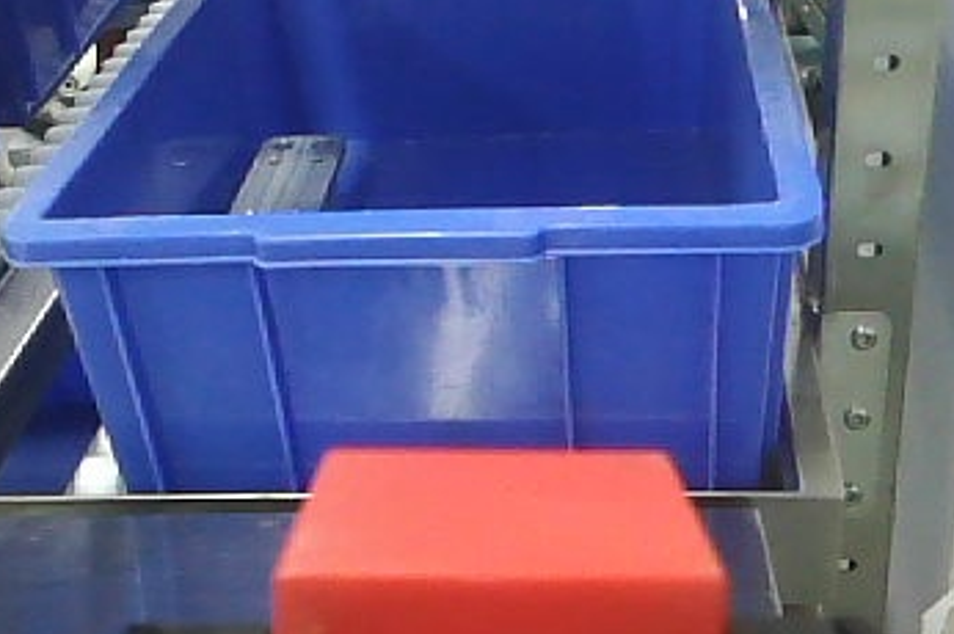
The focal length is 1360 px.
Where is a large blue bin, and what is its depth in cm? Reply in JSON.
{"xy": [552, 252], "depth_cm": 56.3}
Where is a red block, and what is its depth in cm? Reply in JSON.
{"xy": [503, 618], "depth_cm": 9.5}
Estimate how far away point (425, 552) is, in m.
0.096
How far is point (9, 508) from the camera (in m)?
0.644
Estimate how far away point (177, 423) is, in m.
0.645
